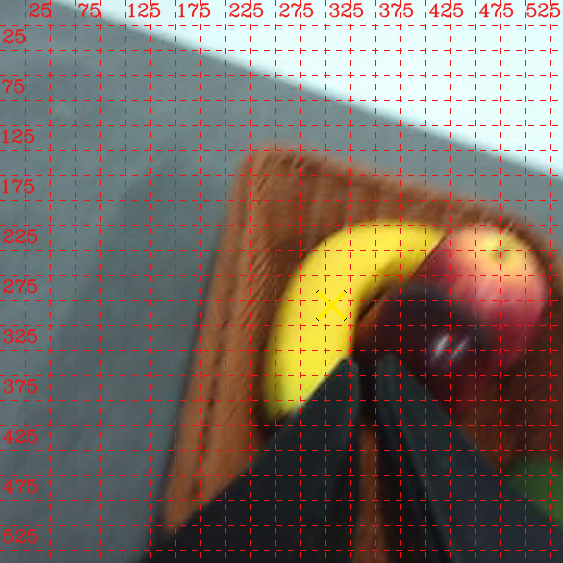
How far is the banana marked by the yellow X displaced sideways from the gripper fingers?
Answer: left 1.9 centimetres
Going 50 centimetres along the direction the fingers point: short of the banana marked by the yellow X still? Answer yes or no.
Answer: no
